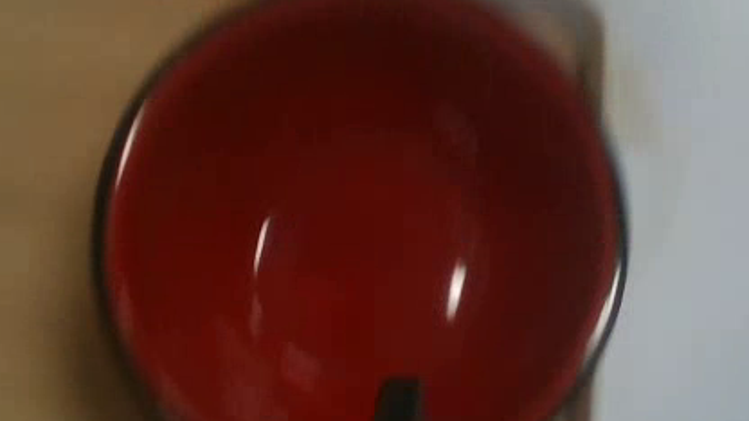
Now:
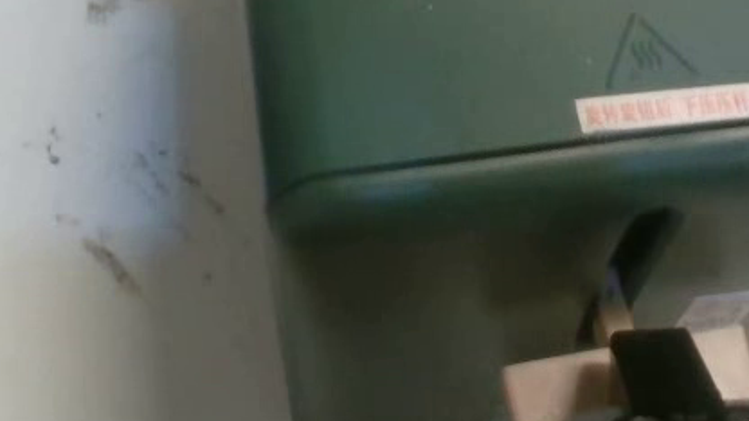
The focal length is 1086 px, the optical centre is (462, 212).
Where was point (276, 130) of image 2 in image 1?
out of view
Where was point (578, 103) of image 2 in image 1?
out of view
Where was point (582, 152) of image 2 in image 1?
out of view
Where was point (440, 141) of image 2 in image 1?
out of view
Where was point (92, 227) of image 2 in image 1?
out of view
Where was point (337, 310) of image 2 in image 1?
out of view
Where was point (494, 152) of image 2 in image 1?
out of view
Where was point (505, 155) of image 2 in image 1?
out of view
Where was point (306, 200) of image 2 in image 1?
out of view
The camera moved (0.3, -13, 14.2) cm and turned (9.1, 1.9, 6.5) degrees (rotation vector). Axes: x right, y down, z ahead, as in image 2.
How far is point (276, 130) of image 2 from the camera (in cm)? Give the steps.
In image 1: out of view, so can't triangulate
Depth ~ 17.0 cm
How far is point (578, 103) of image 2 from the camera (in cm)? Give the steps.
In image 1: out of view, so can't triangulate
Depth ~ 17.3 cm
